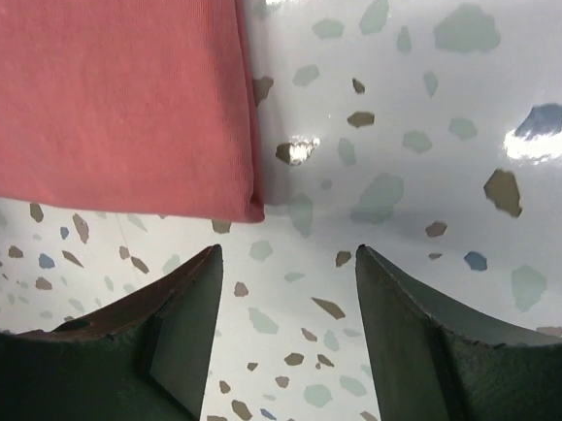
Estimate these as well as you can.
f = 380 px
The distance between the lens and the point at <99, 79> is sixteen centimetres.
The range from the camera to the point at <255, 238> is nineteen centimetres.
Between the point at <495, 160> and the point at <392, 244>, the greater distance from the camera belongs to the point at <392, 244>.
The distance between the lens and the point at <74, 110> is seventeen centimetres.
